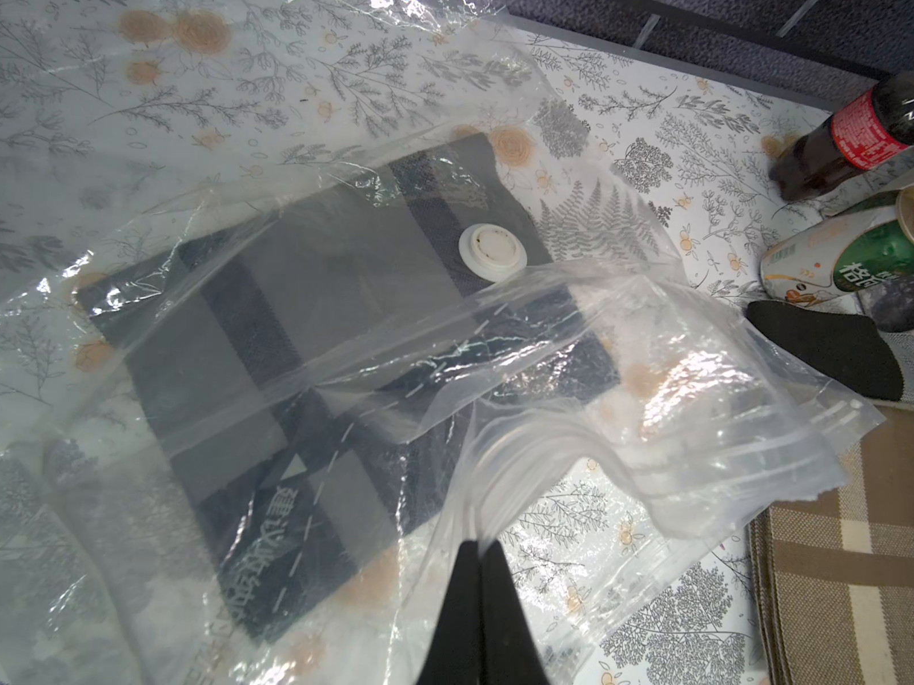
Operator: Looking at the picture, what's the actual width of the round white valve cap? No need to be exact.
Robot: About 51 mm, judging by the image.
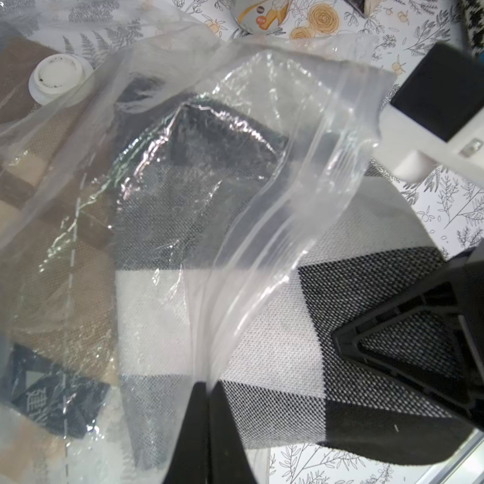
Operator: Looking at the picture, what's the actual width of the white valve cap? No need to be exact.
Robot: About 41 mm, judging by the image.
